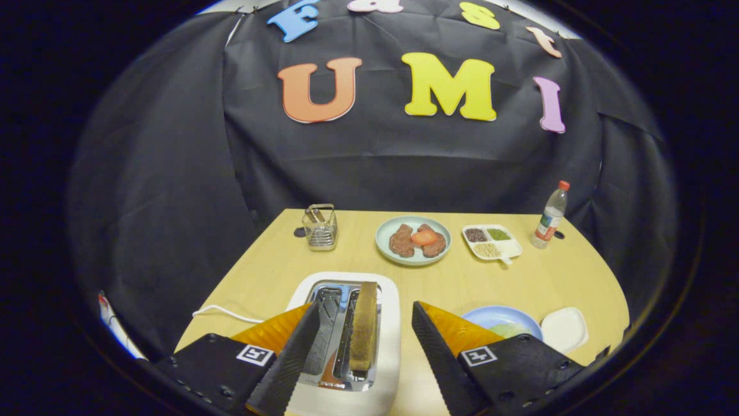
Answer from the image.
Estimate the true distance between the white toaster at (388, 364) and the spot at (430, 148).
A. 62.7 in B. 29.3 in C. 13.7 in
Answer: B
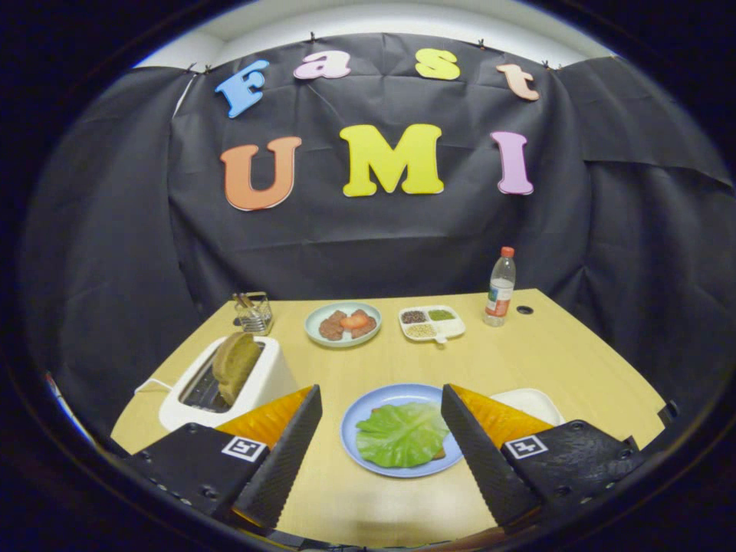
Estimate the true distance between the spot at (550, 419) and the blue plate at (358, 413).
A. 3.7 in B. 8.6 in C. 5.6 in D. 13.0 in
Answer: D
